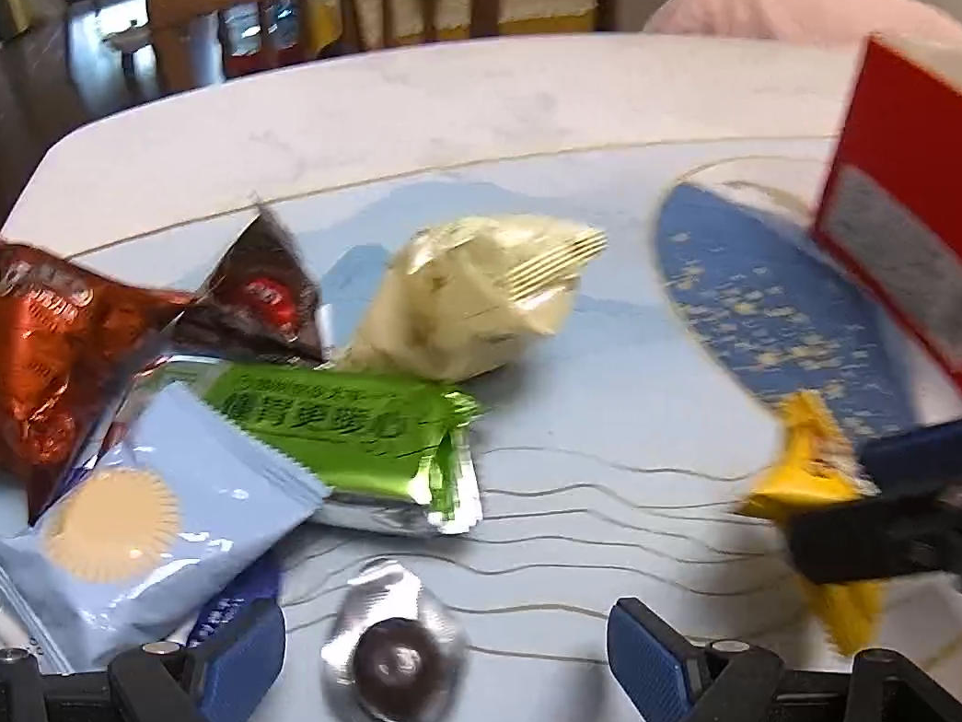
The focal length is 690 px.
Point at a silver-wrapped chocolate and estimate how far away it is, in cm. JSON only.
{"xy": [396, 648], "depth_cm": 15.8}
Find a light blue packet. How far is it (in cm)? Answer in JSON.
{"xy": [180, 507], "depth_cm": 16.3}
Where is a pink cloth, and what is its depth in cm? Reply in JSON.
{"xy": [789, 5], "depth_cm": 62.7}
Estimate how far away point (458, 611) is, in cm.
18.0
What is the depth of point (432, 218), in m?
0.29
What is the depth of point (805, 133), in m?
0.37
